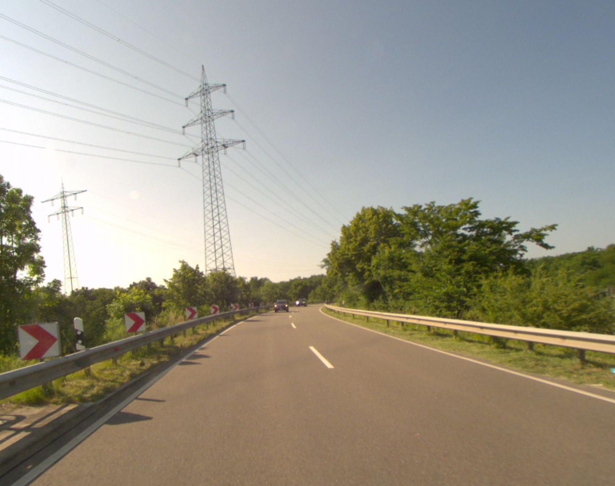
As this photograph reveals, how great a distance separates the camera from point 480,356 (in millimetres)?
9641

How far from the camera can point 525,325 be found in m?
15.2

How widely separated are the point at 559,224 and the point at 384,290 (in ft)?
48.7

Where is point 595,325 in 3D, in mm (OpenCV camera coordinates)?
(9782, 2946, 14375)

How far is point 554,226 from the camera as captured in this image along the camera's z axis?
72.6ft

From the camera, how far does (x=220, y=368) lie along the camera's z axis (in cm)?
883

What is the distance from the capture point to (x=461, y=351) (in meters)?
10.6

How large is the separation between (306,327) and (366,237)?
1589 cm

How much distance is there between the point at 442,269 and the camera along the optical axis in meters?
20.0

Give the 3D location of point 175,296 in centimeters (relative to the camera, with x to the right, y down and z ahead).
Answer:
(-1003, 393, 2761)

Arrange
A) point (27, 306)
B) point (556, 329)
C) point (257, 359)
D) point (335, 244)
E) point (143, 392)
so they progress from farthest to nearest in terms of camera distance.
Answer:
point (335, 244) > point (556, 329) > point (27, 306) > point (257, 359) > point (143, 392)

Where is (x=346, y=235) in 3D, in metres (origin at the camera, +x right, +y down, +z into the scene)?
(3.26, -0.48, 35.25)

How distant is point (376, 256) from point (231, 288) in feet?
68.8

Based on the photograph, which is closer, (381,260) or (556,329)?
(556,329)

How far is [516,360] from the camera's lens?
8583mm

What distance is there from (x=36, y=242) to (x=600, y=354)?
16942mm

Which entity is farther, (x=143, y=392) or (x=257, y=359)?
(x=257, y=359)

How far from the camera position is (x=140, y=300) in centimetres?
1956

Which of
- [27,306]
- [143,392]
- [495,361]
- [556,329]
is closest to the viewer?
[143,392]

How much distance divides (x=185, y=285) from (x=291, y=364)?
2043cm

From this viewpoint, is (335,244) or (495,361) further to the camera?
(335,244)

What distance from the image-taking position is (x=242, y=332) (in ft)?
60.1

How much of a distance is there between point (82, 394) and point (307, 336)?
1055 cm
